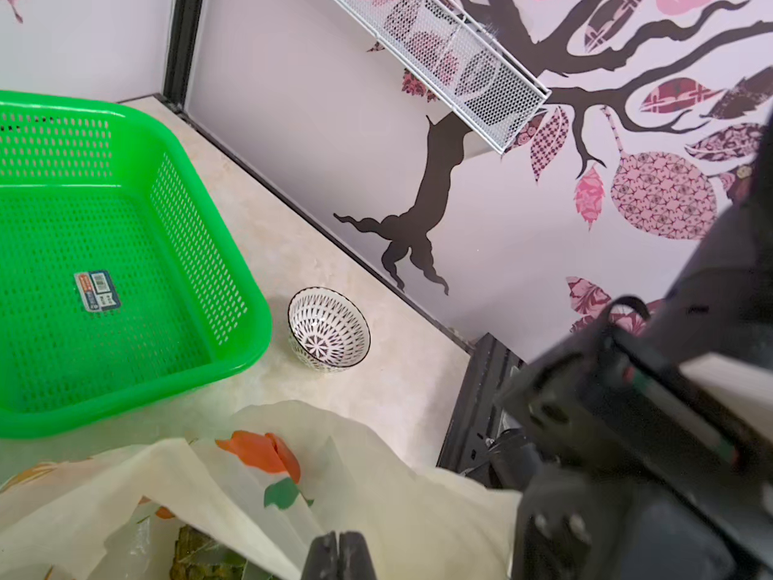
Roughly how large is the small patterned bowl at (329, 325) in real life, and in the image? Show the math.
Real size: about 10.4 cm
Edges: (329, 289), (329, 371)
Apparent size = 371 - 289 = 82 px
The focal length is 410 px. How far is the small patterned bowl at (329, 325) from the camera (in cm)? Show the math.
Depth = focal length * real size / apparent size = 410 * 10.4 / 82 = 52.0 cm
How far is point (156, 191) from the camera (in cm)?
55.0
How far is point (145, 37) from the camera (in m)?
0.678
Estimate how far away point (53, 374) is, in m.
0.395
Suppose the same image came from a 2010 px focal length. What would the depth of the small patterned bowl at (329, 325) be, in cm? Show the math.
Depth = focal length * real size / apparent size = 2010 * 10.4 / 82 = 254.9 cm
